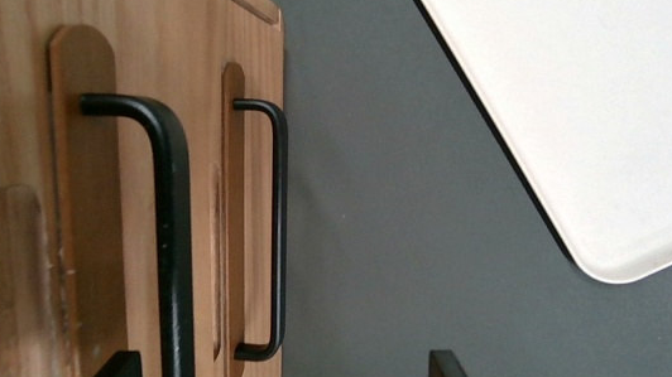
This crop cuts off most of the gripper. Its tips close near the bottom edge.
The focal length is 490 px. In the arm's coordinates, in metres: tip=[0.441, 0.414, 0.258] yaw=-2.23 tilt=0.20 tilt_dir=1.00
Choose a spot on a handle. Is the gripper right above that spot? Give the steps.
Handle: at (246, 351)
Where the gripper would land: (363, 206)
Error right in the picture ≈ -0.064 m
Error up in the picture ≈ -0.072 m
Picture right, in the arm's axes = (cos(yaw), sin(yaw)) = (cos(-2.23), sin(-2.23)) = (-0.612, -0.790)
Picture up, in the arm's axes = (-sin(yaw), cos(yaw)) = (0.790, -0.612)
Move = error right · picture right + error up · picture up = -0.064 · (-0.612, -0.790) + (-0.072) · (0.790, -0.612) = (-0.018, 0.095) m
Goal = tip + move = (0.441, 0.414) + (-0.018, 0.095) = (0.423, 0.509) m
Length of the move = √((-0.018)² + 0.095²) = 0.097 m
Lined up (within 0.02 m)? 0.097 ≥ 0.02, so no
